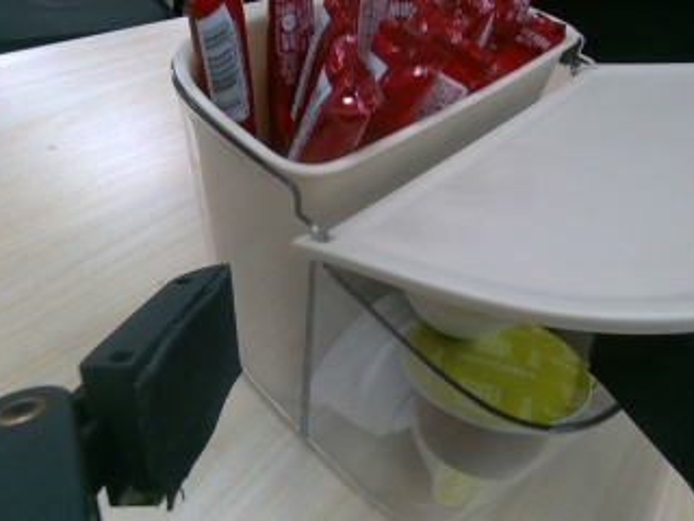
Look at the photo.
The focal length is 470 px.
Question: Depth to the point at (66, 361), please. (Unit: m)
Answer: Somewhere near 0.215 m.

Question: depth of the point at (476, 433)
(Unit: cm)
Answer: Roughly 12.1 cm.

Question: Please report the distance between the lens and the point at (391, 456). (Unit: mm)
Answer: It's about 197 mm away.

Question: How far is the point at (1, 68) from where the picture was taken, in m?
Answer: About 0.362 m.

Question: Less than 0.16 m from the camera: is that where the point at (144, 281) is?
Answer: No

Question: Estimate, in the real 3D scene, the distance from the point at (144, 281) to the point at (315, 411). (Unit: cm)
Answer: Just about 12.6 cm.

